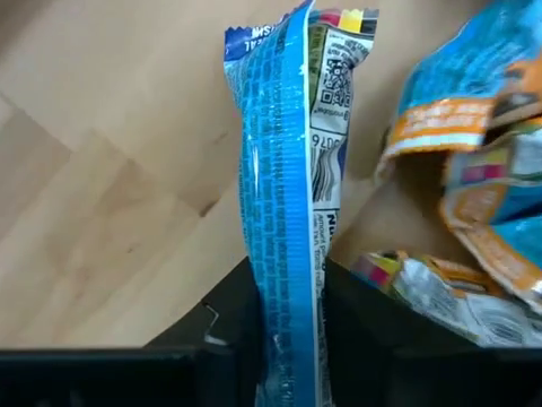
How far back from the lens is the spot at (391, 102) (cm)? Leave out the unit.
11.7
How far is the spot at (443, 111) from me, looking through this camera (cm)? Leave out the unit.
9.1
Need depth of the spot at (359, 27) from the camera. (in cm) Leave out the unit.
8.6
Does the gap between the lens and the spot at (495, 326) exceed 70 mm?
Yes
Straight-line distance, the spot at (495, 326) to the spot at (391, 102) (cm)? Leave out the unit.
7.0
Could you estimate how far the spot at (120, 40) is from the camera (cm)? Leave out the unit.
10.5
